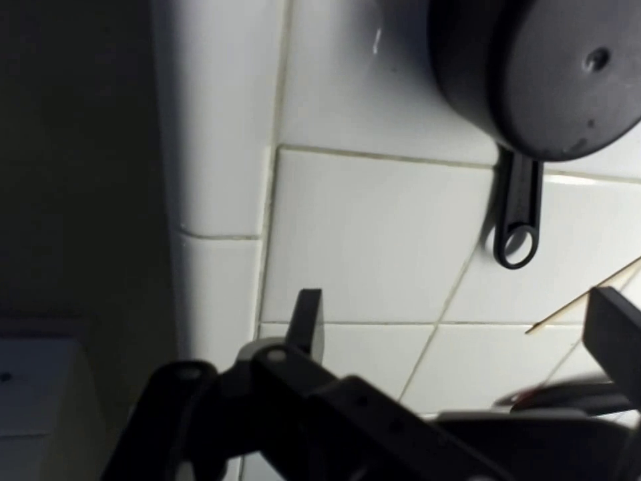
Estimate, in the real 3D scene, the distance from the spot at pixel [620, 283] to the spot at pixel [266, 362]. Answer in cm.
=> 26.1
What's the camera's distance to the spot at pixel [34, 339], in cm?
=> 160.2
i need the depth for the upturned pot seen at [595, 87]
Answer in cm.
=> 14.5
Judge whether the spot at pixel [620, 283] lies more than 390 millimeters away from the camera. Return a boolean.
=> False
